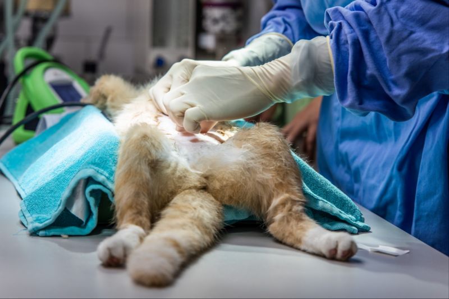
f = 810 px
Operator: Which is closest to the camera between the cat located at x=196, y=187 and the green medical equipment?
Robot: The cat
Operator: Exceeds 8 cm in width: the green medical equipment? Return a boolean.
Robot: True
